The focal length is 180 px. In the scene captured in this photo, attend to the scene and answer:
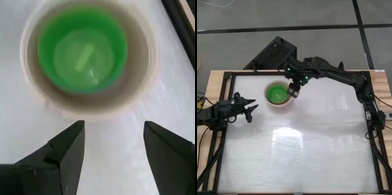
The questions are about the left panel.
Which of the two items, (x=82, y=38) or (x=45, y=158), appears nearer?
(x=45, y=158)

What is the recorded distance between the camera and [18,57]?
1.121 feet

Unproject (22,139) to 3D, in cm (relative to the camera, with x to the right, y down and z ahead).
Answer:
(-13.6, 7.6, 32.3)

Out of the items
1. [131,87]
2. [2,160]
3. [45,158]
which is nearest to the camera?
[45,158]

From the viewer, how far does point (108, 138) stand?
0.33 meters

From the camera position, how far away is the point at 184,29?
347mm

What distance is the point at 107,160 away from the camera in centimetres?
32.3

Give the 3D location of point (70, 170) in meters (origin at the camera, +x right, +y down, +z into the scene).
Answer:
(-0.011, 0.030, 0.074)

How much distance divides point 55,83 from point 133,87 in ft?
0.36

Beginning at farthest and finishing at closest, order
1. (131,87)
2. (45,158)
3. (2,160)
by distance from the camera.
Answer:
(2,160) > (131,87) > (45,158)

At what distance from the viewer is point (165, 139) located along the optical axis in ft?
0.26

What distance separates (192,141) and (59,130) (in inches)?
9.65

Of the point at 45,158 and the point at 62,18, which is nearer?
the point at 45,158

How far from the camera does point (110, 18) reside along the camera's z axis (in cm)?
26.3

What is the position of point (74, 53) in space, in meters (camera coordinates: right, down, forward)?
(-0.035, -0.066, 0.271)

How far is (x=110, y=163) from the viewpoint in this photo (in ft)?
1.06

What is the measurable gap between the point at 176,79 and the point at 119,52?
0.14m

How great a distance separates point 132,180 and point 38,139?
0.18 metres

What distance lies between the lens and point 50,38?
0.26m

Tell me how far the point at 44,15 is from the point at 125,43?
0.401ft

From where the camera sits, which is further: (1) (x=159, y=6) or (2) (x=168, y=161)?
(1) (x=159, y=6)

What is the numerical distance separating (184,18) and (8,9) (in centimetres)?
34.4

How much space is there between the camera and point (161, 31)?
0.36 metres
